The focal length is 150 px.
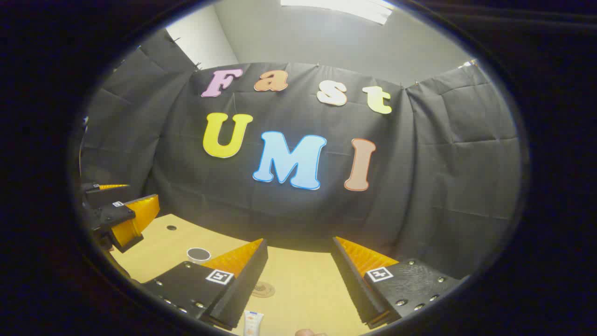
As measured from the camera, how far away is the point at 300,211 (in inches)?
28.87

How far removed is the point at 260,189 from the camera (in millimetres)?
762

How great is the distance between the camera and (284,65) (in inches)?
33.00

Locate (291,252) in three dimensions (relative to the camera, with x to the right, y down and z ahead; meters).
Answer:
(-0.034, 0.426, 0.613)

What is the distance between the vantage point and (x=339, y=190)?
0.737m

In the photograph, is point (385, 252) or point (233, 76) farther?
point (233, 76)

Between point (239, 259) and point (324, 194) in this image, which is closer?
point (239, 259)

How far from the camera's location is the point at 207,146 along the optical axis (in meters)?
0.778

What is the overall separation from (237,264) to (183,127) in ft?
3.594

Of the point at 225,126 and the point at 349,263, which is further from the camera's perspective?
the point at 225,126

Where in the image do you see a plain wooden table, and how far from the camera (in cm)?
(308, 279), 40.6 cm

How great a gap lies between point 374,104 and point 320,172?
634 millimetres

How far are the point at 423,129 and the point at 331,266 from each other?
1.065 m

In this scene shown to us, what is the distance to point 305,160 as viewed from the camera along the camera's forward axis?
0.752 metres

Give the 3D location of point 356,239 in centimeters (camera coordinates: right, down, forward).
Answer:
(32.2, 42.4, 72.0)

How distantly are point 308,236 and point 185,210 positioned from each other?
30.89 inches

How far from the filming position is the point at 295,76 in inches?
32.41

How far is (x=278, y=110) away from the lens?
0.800 metres
